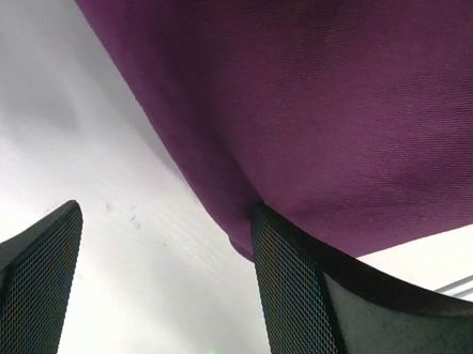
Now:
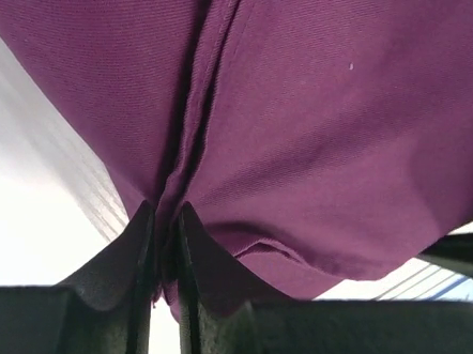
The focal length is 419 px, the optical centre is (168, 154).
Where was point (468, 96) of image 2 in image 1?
out of view
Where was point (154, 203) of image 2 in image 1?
moved
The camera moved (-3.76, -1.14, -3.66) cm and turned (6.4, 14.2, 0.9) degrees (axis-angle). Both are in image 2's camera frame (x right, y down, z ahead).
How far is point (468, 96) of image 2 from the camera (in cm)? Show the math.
Match in image 1: out of view, so can't triangulate
Depth by eye ≈ 16.9 cm
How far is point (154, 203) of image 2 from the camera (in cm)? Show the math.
Match in image 1: it moved, so can't triangulate
Depth by eye ≈ 14.5 cm
